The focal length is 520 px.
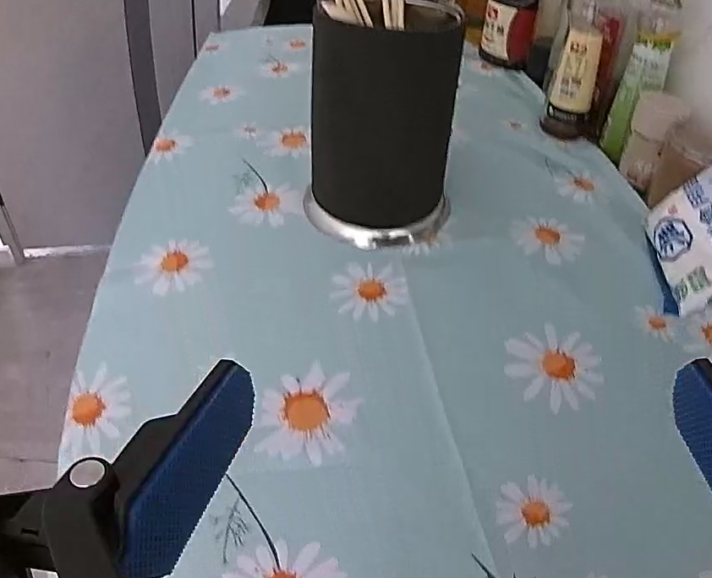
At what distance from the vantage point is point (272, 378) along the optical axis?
30.6cm

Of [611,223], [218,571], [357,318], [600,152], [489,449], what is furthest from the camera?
[600,152]

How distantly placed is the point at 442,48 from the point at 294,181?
0.634 feet

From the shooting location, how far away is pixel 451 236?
40.1cm

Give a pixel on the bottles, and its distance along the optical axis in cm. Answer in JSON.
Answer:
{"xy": [583, 53], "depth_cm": 45.6}

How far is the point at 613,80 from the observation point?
1.585 feet

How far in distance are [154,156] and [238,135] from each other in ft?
0.299

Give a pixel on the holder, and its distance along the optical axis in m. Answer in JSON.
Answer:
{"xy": [383, 117], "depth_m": 0.328}

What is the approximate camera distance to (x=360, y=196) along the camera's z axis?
375mm

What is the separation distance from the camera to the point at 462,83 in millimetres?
625

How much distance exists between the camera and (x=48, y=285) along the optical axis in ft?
5.249

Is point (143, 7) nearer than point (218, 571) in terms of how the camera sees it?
No

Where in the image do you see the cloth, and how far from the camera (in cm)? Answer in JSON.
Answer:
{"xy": [429, 417], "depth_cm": 28.7}

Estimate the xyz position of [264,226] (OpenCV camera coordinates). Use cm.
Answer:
(-7.3, -4.7, 40.8)

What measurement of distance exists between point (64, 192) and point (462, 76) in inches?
55.26

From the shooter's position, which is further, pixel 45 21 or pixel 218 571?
pixel 45 21

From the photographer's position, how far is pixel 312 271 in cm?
37.2

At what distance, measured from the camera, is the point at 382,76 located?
0.308 meters

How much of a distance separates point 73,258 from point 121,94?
67.2 cm

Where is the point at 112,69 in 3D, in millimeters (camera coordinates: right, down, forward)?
(-712, -570, 1261)
